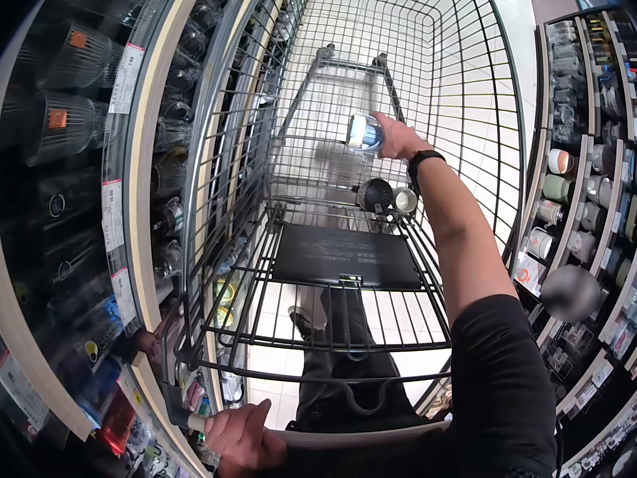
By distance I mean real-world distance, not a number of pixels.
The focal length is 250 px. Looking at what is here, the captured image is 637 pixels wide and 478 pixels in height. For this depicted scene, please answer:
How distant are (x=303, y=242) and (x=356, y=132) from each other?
0.879ft

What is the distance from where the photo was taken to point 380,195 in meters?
0.626

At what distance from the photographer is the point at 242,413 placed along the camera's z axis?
0.236 metres

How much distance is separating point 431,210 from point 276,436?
37.7cm

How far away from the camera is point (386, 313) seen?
1502 mm

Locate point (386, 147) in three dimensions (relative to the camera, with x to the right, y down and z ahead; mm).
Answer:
(141, -191, 479)

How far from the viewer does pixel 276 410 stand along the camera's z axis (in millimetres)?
1868

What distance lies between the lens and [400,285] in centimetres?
40.1

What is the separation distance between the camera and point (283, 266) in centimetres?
40.9

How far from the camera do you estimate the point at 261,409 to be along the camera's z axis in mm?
247

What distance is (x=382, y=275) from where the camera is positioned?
416mm

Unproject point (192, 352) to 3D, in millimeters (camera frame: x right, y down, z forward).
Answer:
(-157, 140, 253)

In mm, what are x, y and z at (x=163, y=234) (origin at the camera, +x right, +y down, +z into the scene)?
(-343, -9, 469)

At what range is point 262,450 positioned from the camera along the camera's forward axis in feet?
0.697
